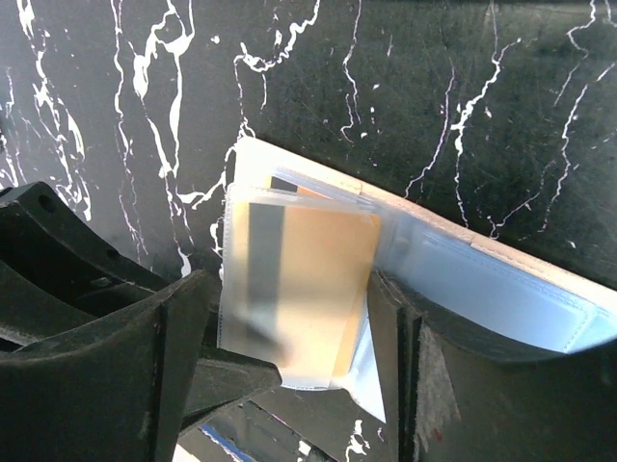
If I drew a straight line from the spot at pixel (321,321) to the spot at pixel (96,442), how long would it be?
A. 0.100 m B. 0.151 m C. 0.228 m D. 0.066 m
A. 0.100 m
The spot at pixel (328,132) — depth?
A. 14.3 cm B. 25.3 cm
A. 14.3 cm
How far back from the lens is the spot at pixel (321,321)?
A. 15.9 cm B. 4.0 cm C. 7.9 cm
A. 15.9 cm
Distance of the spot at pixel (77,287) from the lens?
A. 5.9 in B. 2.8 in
A. 5.9 in
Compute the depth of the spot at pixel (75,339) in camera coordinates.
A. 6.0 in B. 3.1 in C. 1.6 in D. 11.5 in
B. 3.1 in
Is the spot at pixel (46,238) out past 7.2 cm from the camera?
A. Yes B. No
A. Yes
